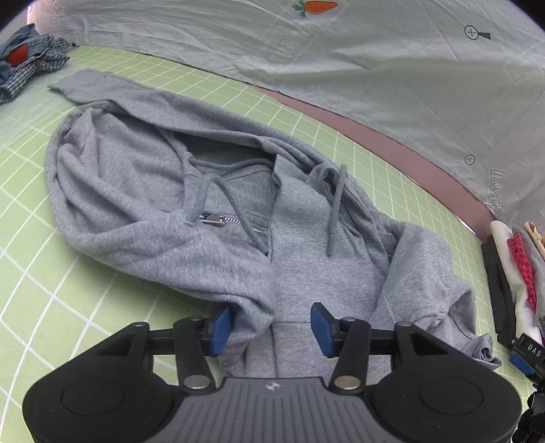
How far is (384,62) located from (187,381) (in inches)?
19.66

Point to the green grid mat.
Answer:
(51, 272)

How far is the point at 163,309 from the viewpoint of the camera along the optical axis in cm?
17.2

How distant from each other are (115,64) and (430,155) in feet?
2.218

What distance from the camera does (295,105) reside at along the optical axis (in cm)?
42.5

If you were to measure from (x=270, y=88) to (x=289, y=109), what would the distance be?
5.8 centimetres

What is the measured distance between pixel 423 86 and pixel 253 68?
1.059 ft

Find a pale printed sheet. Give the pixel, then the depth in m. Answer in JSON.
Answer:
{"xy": [341, 61], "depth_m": 0.352}

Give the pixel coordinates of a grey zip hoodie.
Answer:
[238, 211]

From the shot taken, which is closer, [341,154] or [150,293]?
[150,293]

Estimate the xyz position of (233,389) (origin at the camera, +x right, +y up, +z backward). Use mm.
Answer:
(-10, -36, -58)

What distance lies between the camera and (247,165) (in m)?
0.247

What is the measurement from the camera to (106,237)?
124 mm

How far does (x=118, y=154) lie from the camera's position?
7.80 inches

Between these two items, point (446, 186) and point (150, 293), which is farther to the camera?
point (446, 186)

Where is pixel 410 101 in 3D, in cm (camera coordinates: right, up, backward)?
(26.8, 28.4, -37.8)

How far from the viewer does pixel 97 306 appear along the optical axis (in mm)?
151

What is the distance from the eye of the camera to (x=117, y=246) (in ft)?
0.414

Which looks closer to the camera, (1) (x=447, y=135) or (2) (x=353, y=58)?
(2) (x=353, y=58)

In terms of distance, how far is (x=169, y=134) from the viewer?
0.231 metres
